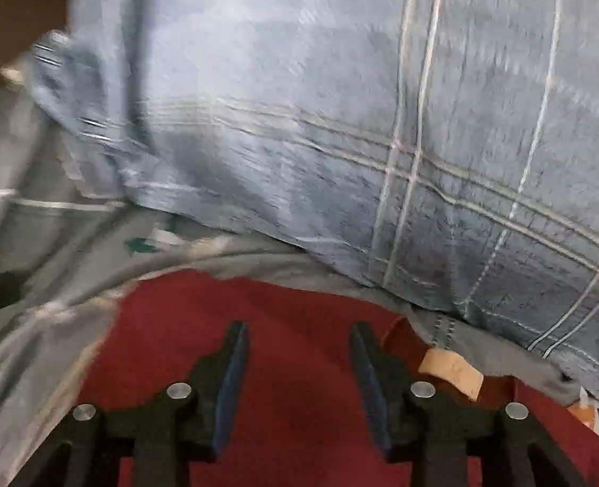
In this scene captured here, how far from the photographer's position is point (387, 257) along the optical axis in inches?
8.71

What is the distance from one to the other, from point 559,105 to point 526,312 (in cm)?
13.7

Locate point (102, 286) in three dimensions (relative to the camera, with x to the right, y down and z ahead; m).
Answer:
(-0.156, 0.035, 0.224)

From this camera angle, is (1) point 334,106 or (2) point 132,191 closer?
(1) point 334,106

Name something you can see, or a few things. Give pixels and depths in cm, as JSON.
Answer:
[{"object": "small tan label", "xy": [451, 370], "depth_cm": 17.6}]

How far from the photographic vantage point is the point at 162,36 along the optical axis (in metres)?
0.240

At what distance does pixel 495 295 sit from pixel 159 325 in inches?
8.36

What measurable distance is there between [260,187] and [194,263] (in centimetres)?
7.7

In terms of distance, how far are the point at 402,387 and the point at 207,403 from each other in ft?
0.171

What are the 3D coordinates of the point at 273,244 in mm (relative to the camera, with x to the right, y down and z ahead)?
(-20, 1, 257)

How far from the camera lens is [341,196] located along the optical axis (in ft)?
0.694

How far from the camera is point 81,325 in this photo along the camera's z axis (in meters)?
0.207

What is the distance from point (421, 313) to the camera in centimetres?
22.2

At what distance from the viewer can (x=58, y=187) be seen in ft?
0.872

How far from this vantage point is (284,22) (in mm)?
181

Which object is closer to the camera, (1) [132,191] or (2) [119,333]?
(2) [119,333]

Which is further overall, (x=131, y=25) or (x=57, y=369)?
(x=131, y=25)

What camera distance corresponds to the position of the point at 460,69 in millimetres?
143
